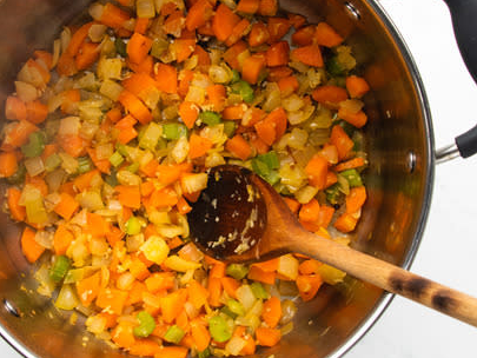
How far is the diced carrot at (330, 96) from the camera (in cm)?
71.0
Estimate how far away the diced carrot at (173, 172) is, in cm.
69.1
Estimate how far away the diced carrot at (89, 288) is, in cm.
69.3
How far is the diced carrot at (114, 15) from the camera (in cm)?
70.9
